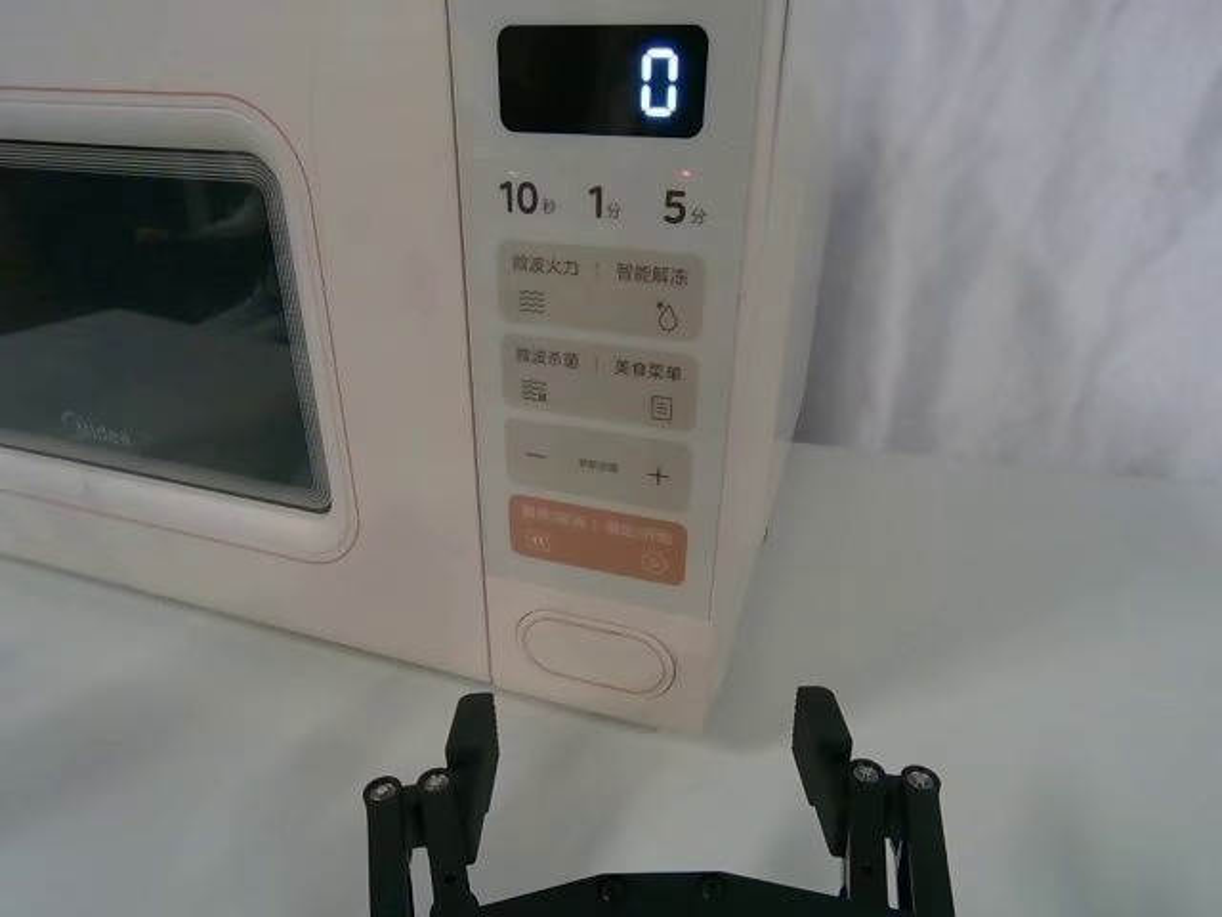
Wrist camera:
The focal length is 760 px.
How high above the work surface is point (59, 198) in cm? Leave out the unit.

18.2

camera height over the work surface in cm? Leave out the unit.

22.0

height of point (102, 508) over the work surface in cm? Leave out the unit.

5.9

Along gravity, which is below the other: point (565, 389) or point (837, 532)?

point (837, 532)

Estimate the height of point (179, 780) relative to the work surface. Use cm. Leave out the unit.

0.0

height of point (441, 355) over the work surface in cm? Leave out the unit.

14.3

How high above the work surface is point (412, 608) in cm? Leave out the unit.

3.9

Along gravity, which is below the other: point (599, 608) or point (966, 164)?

point (599, 608)

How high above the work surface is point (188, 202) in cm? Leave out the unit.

18.3

